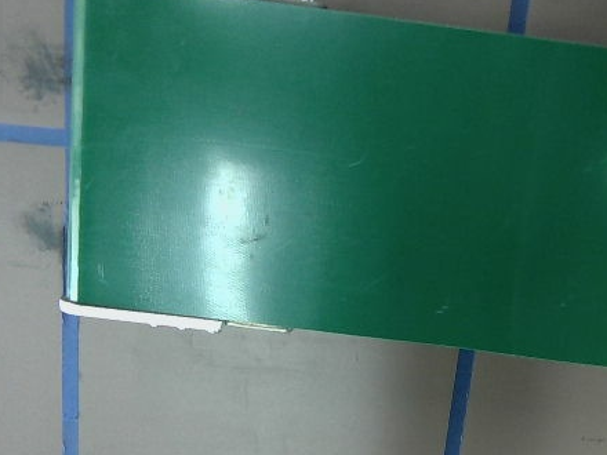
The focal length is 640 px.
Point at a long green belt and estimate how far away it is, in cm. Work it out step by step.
Position in the image: (289, 166)
Opposite edges: (431, 342), (467, 31)
Span in the image = sqrt((467 - 431)^2 + (342 - 31)^2) = 313 px
Physical span ≈ 14.8 cm
Depth = focal length * physical span / span in the image = 640 * 14.8 / 313 = 30.3 cm
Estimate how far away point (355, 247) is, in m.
0.311
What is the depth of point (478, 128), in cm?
30.0
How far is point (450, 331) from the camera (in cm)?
31.7
